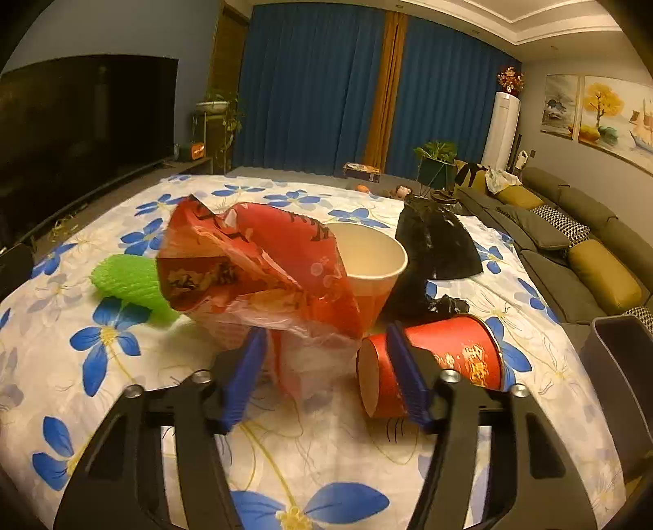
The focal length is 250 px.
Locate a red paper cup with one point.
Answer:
(440,358)

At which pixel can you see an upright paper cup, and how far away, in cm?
(369,260), 18.7 cm

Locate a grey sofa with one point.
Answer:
[561,287]

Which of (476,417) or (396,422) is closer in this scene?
(476,417)

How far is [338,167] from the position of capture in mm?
3052

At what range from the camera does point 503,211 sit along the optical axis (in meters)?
1.634

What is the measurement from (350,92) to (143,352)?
127.49 inches

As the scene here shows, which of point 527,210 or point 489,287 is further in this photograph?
point 527,210

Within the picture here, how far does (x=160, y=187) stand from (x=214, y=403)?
0.566 metres

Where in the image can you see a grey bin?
(625, 379)

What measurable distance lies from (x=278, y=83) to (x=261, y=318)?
11.055ft

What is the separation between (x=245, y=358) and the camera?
85 millimetres

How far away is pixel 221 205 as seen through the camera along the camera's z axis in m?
0.394

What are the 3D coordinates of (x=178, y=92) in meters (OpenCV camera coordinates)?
(-1.253, -1.493, 1.498)

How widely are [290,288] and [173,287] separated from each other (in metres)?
0.072

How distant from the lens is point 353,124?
2.738 meters

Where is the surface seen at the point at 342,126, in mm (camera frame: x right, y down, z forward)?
(212, -1724, 2765)

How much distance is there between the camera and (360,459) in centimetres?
11.9

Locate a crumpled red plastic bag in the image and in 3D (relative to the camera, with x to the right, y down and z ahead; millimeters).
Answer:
(260, 260), at (-30, -3, 117)

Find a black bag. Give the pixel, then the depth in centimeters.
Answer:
(436, 240), 17.6 centimeters

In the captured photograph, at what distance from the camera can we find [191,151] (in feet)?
5.356

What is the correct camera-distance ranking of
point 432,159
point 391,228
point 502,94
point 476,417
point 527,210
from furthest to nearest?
point 502,94, point 527,210, point 432,159, point 391,228, point 476,417

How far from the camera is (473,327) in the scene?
0.472 ft
